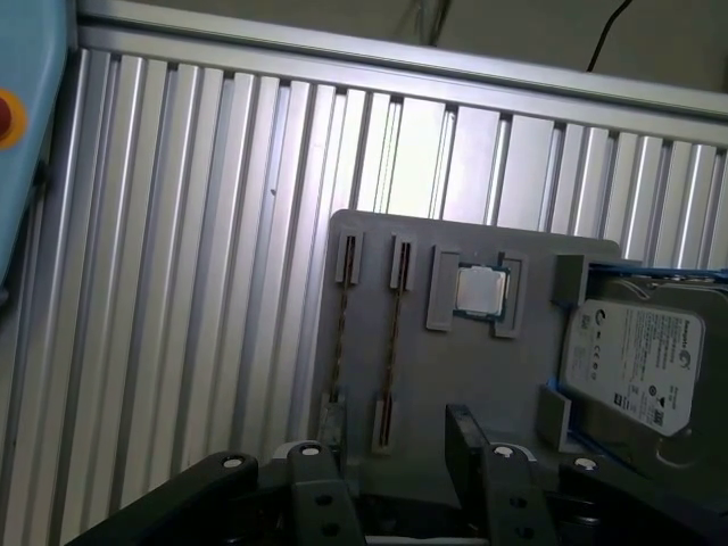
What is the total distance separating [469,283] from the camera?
306mm

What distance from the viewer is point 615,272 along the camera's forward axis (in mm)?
266

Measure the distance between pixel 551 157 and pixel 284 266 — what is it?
0.675ft

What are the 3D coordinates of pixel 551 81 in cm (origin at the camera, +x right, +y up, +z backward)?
(13.2, 13.9, -31.6)

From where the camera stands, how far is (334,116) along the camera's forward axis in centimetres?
31.8

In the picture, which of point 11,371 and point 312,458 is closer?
point 312,458

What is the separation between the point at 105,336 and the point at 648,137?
415 mm

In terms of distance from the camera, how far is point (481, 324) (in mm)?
315

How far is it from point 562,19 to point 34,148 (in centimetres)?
36.9

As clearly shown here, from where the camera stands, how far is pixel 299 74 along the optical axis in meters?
0.314

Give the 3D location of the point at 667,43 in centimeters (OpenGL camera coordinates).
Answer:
(21.8, 16.9, -32.1)

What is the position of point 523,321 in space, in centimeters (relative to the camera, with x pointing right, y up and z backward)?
(11.2, -3.0, -31.5)

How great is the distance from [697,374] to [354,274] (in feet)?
0.635

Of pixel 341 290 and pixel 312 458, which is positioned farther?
pixel 341 290

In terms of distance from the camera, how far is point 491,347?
1.035 ft

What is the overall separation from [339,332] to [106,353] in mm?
168

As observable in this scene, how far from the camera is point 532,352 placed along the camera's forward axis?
31.6 cm

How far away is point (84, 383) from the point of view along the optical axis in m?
0.319

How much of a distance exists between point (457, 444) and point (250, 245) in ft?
0.741

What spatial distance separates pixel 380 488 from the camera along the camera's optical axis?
317mm
